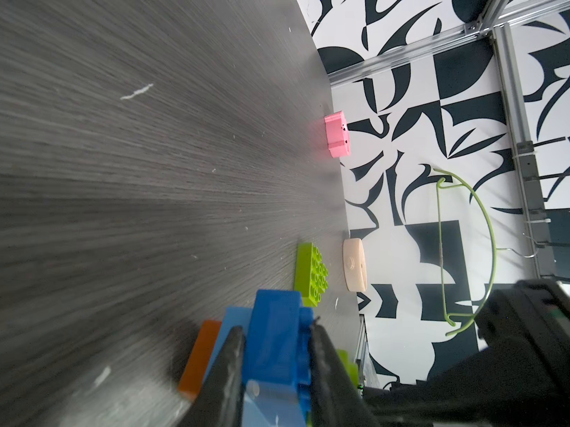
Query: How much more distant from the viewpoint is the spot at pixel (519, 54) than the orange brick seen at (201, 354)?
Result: 509 millimetres.
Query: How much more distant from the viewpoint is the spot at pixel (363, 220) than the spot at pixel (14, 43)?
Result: 704 millimetres.
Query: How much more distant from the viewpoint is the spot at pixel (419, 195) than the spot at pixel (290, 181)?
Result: 418 millimetres.
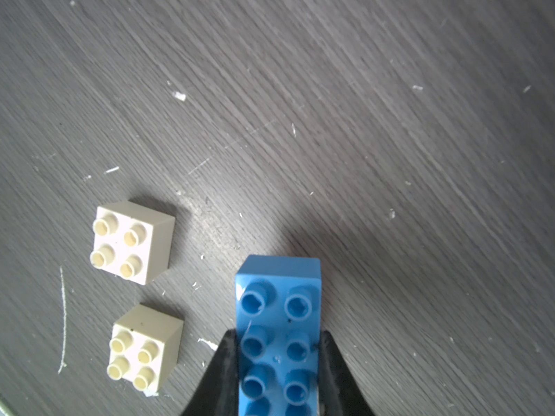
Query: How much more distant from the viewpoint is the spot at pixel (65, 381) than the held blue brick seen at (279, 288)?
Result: 95 millimetres.
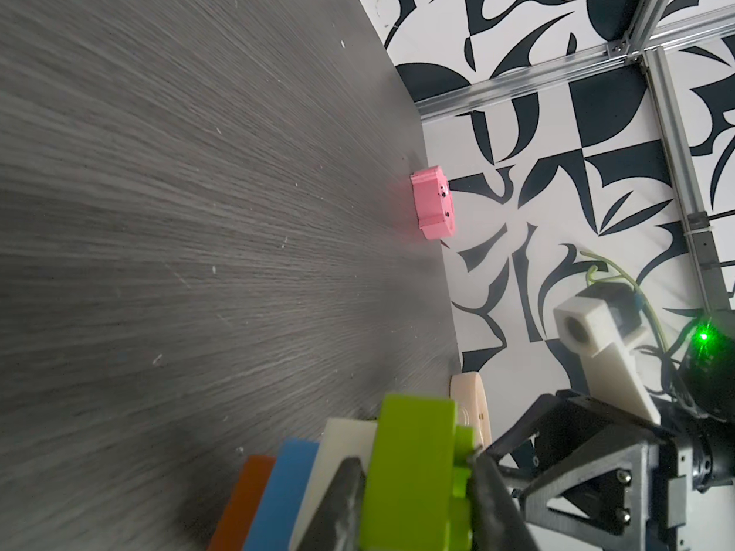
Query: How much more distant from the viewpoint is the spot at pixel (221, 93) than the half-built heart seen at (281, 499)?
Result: 77 millimetres.
